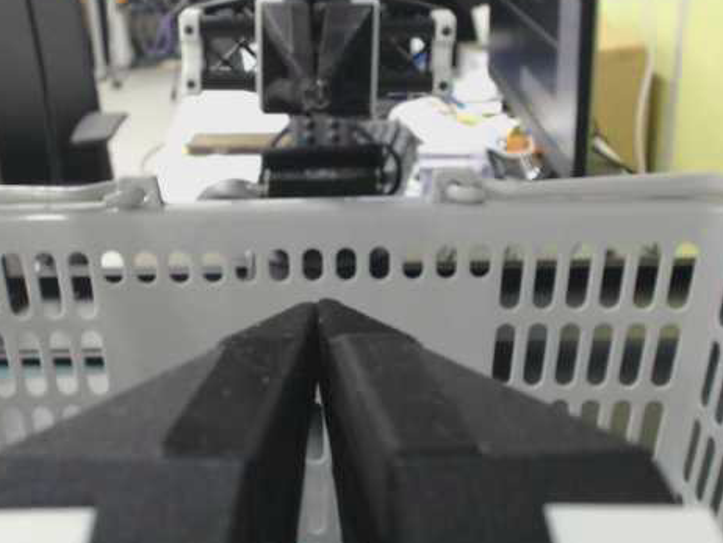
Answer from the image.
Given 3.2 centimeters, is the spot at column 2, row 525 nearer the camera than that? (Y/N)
N
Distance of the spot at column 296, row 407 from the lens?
around 12.1 centimeters
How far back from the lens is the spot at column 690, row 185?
around 43.4 centimeters
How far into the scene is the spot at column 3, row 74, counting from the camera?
around 146.2 centimeters
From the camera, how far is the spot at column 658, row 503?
around 8.2 centimeters
